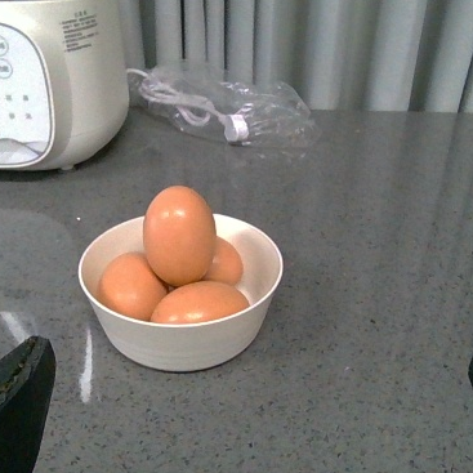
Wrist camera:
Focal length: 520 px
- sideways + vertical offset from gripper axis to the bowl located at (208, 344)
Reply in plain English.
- Move 1 cm to the left and 12 cm down.
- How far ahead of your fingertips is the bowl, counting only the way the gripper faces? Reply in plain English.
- Looks like 13 cm.
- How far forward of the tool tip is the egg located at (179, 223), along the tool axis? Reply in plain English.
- Still 17 cm.
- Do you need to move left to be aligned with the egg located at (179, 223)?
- Yes
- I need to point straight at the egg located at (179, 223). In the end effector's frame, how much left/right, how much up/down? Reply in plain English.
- To center the egg located at (179, 223) on the tool axis, the gripper moves 3 cm to the left and 7 cm down.
